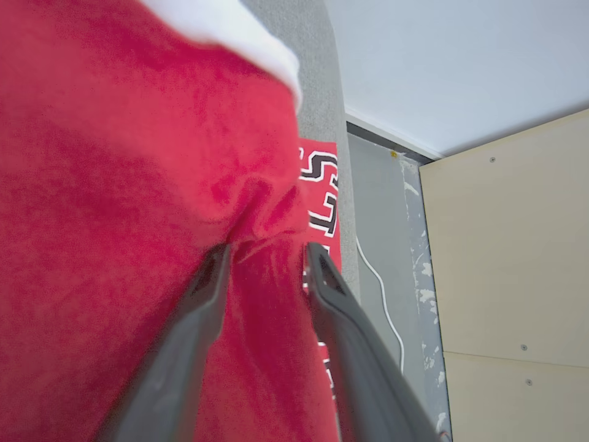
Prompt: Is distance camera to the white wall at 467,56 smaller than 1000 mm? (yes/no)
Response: yes

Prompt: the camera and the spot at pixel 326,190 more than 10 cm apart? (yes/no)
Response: yes

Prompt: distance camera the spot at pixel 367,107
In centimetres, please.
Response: 72.4 cm

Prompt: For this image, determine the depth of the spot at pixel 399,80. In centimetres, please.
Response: 64.4 cm

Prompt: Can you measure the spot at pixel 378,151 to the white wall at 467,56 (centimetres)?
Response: 37.5 cm

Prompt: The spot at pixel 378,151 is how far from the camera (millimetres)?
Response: 938 mm

